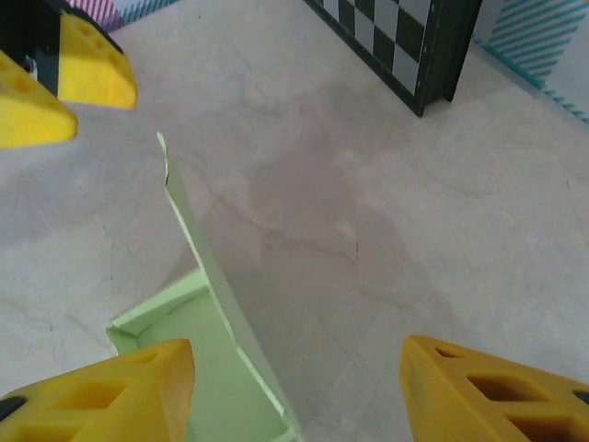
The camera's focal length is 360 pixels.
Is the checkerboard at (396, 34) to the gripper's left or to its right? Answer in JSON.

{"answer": "right"}

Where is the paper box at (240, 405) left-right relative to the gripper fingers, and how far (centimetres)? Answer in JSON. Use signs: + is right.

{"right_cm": -4.2}

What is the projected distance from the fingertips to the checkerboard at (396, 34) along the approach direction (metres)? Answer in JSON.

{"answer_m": 0.343}

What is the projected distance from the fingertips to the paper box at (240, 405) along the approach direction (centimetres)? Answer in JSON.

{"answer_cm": 12.9}

